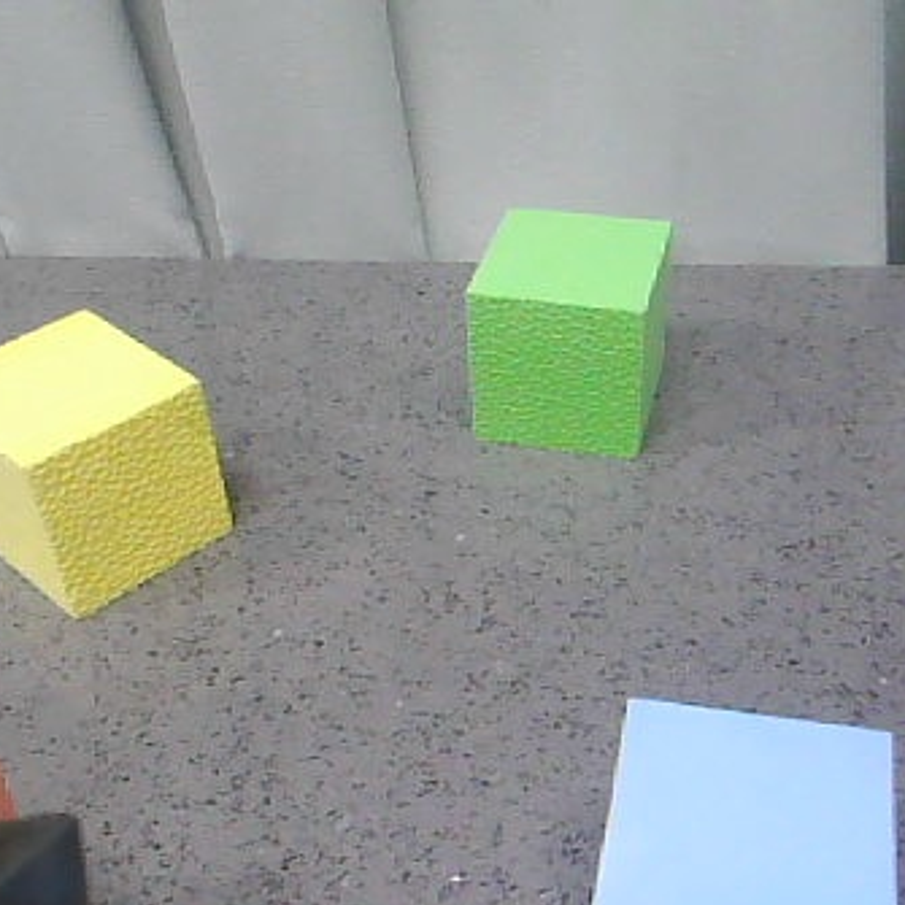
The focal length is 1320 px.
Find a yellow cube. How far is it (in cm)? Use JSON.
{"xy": [76, 444], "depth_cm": 38.2}
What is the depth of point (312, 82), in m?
0.520
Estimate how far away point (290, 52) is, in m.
0.511
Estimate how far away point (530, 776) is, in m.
0.366
